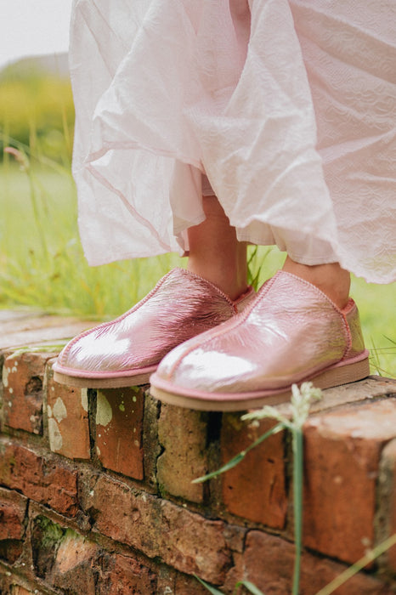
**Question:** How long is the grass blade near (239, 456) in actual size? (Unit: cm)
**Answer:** approx. 10.8 cm

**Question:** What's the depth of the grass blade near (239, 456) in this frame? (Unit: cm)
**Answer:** approx. 91.1 cm

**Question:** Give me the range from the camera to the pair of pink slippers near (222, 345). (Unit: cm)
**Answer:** approx. 96.1 cm

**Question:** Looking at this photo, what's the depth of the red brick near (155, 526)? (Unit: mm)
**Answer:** approx. 1088 mm

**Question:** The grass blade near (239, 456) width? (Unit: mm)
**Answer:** approx. 7 mm

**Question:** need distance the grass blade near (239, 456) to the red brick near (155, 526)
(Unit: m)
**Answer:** approx. 0.230 m

